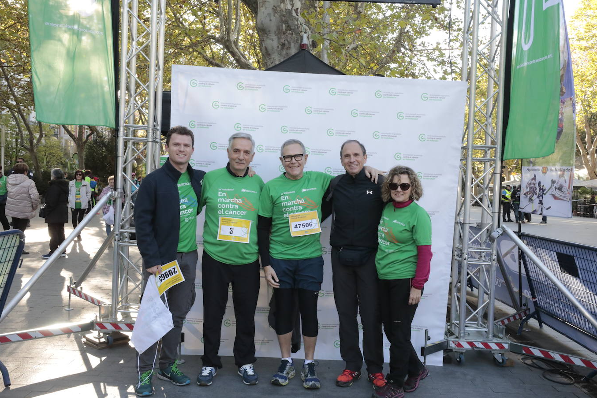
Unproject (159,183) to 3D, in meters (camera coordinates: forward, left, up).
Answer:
(3.53, 1.06, 0.12)

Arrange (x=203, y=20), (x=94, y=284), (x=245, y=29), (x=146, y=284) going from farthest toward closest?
1. (x=245, y=29)
2. (x=203, y=20)
3. (x=94, y=284)
4. (x=146, y=284)

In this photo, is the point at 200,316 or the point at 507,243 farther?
the point at 507,243

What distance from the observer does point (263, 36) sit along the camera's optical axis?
355 inches

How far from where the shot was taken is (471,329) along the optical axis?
4.66 m

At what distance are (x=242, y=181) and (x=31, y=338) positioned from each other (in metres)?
2.26

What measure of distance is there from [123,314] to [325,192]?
2.50 m

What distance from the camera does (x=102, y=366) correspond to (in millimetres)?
4152

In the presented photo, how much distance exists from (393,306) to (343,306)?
44 cm

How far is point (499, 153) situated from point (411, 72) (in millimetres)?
10187

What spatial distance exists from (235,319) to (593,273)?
10.3ft

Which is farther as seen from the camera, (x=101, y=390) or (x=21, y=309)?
(x=21, y=309)

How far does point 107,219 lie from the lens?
749 centimetres

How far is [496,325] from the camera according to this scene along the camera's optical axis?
4.68 m

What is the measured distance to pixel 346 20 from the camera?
35.0 feet

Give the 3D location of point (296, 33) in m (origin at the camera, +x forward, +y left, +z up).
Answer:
(8.98, 0.03, 3.19)

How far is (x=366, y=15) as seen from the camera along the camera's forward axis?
12355mm

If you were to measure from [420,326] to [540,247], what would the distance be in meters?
1.54

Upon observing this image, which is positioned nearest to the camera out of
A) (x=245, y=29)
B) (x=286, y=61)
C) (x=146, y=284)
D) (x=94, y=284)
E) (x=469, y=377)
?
(x=146, y=284)

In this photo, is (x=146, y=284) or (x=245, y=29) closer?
(x=146, y=284)

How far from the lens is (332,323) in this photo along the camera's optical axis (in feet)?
15.2

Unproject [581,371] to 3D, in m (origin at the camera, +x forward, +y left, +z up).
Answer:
(4.40, -2.67, -1.63)

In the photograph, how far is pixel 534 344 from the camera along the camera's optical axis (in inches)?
205
